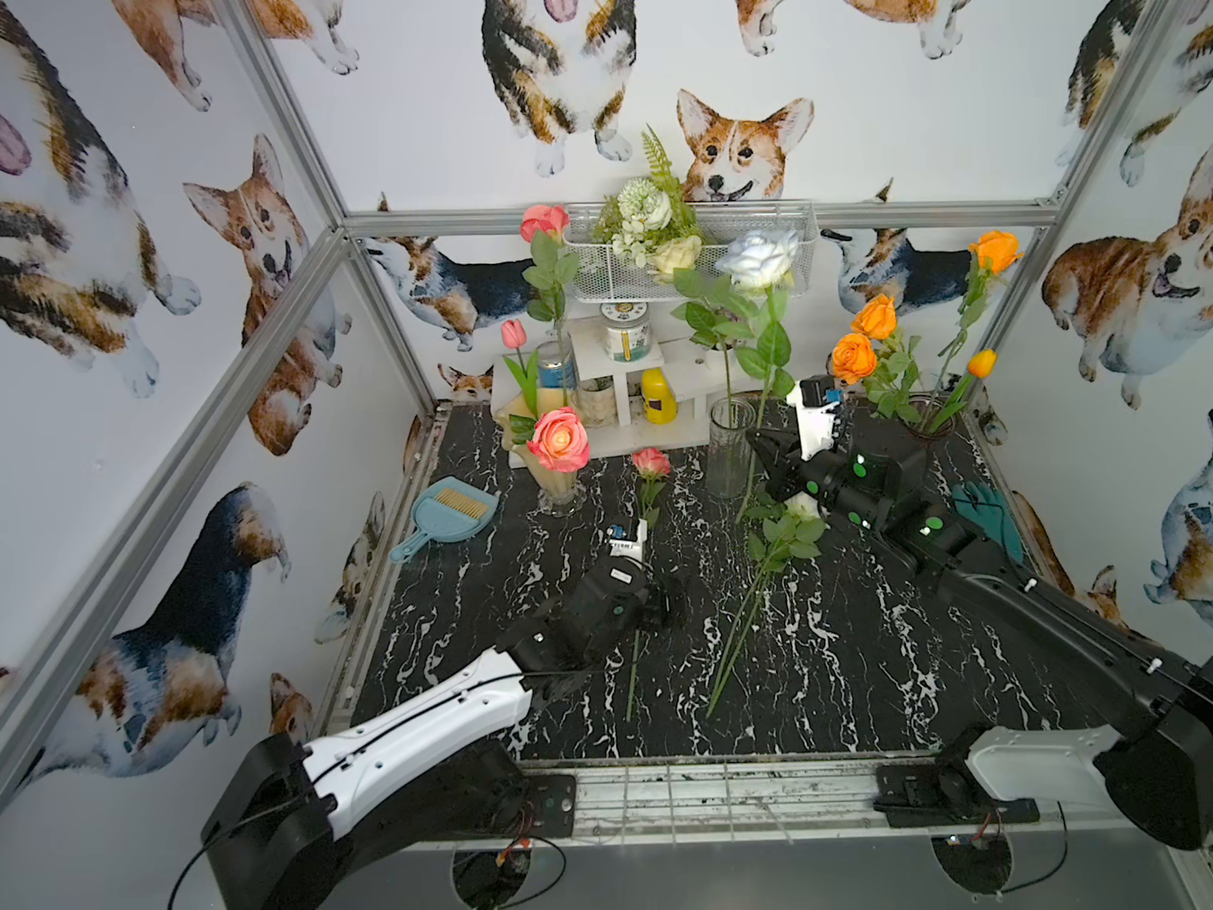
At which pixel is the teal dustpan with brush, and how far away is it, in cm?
(453, 508), 105.1 cm
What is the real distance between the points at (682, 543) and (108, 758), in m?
0.739
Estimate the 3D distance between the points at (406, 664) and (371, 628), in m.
0.110
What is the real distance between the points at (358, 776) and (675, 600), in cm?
37.8
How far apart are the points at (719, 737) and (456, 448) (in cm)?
75.2
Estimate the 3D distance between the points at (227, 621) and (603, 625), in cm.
48.6
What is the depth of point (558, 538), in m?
1.025
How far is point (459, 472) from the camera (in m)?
1.126
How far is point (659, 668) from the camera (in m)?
0.873
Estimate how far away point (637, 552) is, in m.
0.715
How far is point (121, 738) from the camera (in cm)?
56.2
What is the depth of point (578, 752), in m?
0.801
